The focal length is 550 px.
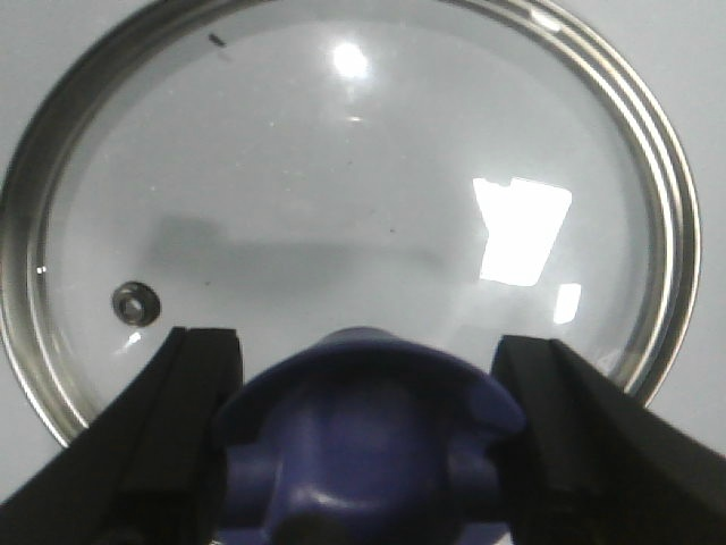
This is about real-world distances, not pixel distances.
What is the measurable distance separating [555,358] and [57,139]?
0.12 metres

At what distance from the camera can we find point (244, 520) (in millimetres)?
89

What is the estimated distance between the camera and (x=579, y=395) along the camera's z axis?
9.1 cm

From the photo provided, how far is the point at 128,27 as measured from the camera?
0.12 metres

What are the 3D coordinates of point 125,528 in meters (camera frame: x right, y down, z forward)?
(-0.030, 0.036, 0.071)

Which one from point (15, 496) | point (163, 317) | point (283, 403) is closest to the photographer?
point (15, 496)

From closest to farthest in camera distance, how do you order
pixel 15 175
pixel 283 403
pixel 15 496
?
pixel 15 496, pixel 283 403, pixel 15 175

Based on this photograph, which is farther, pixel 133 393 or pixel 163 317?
pixel 163 317

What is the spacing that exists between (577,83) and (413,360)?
0.269ft

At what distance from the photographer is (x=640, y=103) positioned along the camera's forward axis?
0.13m

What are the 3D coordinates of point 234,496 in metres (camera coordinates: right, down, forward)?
(-0.020, 0.039, 0.088)

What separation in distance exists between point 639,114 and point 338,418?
10.1cm

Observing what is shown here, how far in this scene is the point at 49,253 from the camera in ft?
0.46

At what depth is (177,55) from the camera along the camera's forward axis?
121mm

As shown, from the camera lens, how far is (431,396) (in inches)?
3.66

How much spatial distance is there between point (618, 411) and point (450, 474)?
0.03 m

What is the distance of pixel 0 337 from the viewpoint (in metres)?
0.14

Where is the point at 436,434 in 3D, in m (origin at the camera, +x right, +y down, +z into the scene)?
(0.012, 0.031, 0.094)

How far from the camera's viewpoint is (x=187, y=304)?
0.15 m

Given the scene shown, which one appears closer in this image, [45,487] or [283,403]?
[45,487]

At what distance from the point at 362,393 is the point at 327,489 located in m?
0.02
